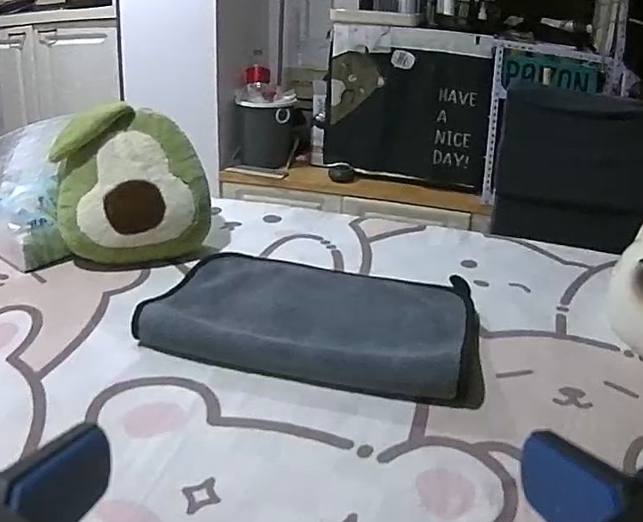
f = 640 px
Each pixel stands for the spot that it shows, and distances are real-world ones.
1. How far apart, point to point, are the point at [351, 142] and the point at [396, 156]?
about 18.5 cm
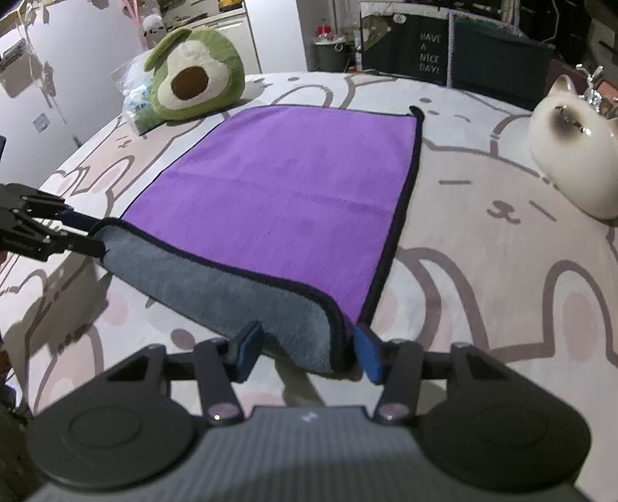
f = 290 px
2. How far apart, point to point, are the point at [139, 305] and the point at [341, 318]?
about 17.3 cm
